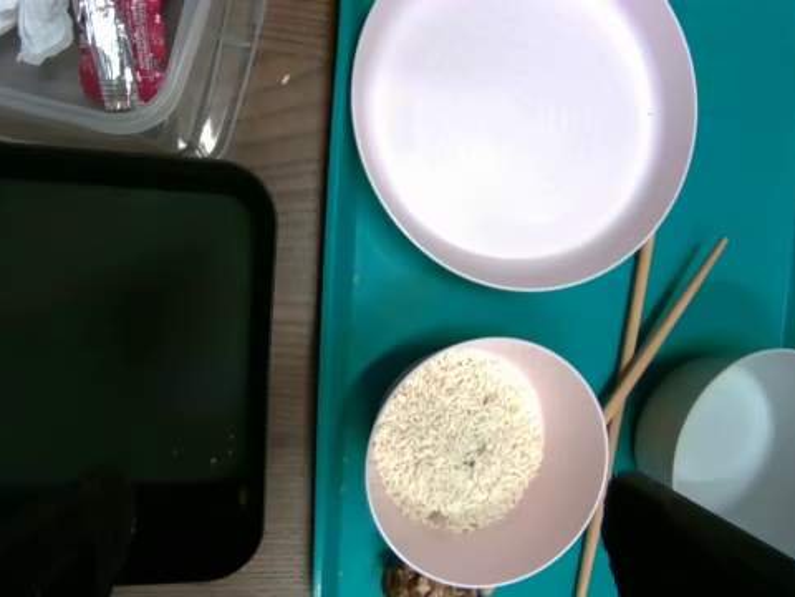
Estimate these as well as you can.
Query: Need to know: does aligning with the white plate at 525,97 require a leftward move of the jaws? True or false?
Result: false
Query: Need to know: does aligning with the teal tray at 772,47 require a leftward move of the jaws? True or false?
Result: false
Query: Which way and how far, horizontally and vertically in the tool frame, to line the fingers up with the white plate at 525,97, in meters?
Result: right by 0.083 m / up by 0.043 m
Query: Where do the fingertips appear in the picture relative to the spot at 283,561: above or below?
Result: above
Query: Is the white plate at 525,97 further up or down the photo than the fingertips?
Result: up
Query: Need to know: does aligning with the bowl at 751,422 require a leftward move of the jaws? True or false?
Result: false
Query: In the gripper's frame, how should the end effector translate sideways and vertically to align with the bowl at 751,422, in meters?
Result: right by 0.232 m / down by 0.137 m
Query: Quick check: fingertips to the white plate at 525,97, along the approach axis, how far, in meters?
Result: approximately 0.233 m
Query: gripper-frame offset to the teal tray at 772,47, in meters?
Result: right by 0.239 m / up by 0.068 m / forward by 0.280 m
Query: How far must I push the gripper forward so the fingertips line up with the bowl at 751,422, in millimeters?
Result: approximately 189 mm
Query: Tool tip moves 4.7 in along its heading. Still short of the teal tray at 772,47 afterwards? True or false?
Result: true
